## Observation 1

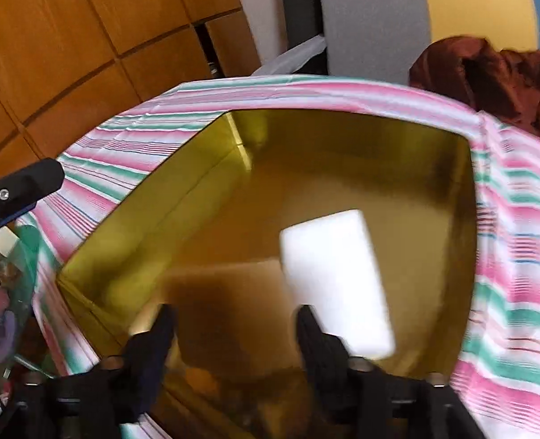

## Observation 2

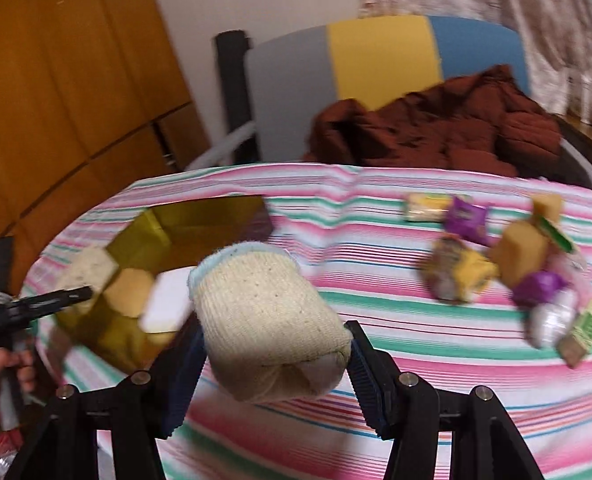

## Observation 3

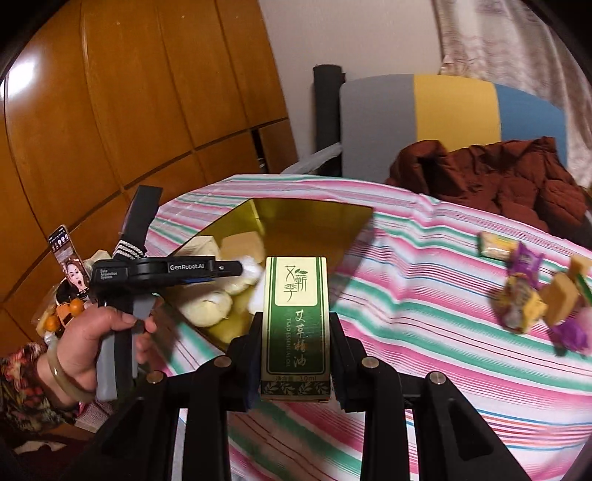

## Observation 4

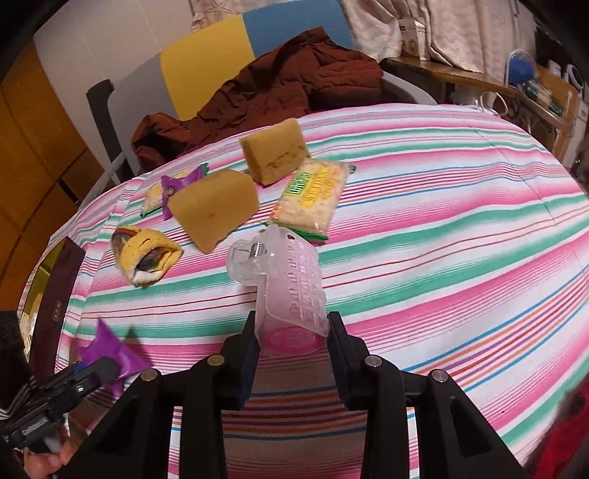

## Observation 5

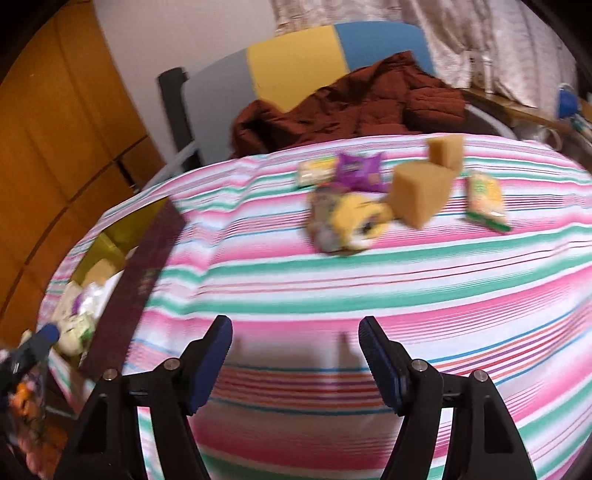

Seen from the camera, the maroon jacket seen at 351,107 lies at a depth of 27.8 in.
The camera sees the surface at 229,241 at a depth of 10.5 in.
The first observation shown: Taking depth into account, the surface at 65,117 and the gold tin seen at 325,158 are 30.2 in apart.
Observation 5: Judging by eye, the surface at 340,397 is 4.9 in from the camera.
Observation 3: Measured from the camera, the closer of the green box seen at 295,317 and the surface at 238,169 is the green box seen at 295,317.
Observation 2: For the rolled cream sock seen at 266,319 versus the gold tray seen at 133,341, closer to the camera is the rolled cream sock.
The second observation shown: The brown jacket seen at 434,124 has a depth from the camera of 30.4 in.
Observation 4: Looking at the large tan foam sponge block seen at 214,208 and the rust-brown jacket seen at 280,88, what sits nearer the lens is the large tan foam sponge block.
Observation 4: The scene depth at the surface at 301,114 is 21.3 in.
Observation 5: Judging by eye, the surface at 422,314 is 5.8 in from the camera.
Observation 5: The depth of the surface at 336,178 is 10.8 in.
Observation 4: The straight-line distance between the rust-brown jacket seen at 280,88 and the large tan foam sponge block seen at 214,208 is 27.8 in.
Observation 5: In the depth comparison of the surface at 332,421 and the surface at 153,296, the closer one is the surface at 332,421.
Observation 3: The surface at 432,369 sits 6.7 in from the camera.
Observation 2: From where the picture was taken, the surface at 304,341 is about 3.7 in away.
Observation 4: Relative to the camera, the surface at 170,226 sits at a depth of 10.0 in.
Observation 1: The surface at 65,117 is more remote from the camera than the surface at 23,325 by 15.0 in.
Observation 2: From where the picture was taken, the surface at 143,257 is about 17.0 in away.
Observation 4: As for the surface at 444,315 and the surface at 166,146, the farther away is the surface at 166,146.
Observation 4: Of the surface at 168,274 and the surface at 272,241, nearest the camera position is the surface at 272,241.
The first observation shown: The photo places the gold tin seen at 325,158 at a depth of 11.4 in.
